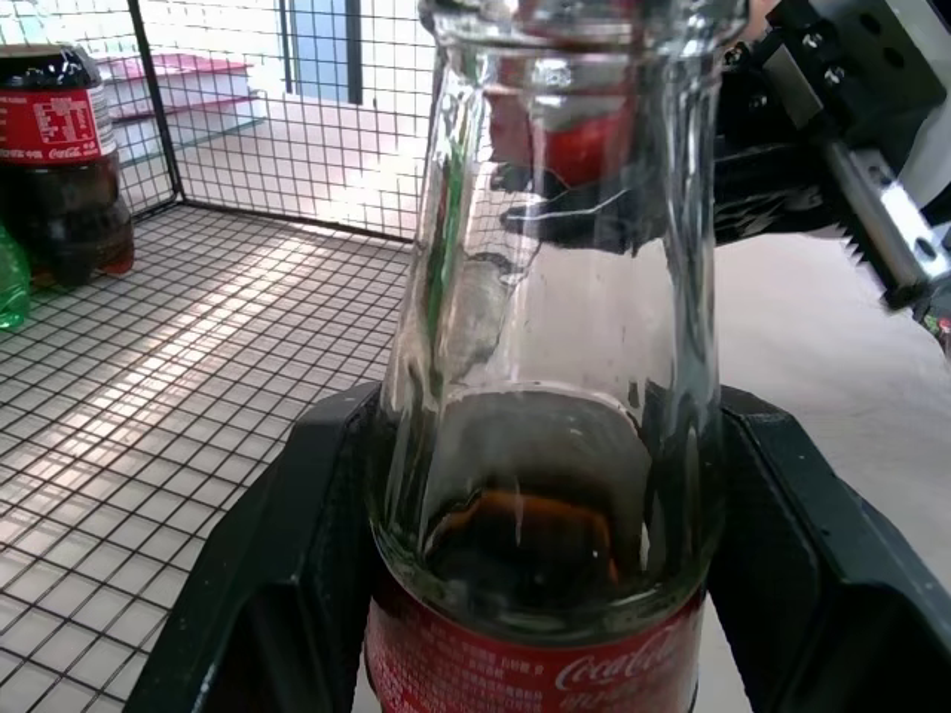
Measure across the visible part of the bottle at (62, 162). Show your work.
Actual size ≈ 12.3 cm
Opposite edges: (55, 44), (70, 284)
Size in pixels = √((70 - 55)² + (284 - 44)²) = 240 px
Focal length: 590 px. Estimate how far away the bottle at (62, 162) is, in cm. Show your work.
Distance = focal length · actual size / size in pixels = 590 · 12.3 / 240 = 30.2 cm
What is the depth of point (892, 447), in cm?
25.8
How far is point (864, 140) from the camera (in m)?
0.129
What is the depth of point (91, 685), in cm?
16.0
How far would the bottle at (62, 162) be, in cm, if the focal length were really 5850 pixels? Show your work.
Distance = focal length · actual size / size in pixels = 5850 · 12.3 / 240 = 299.8 cm
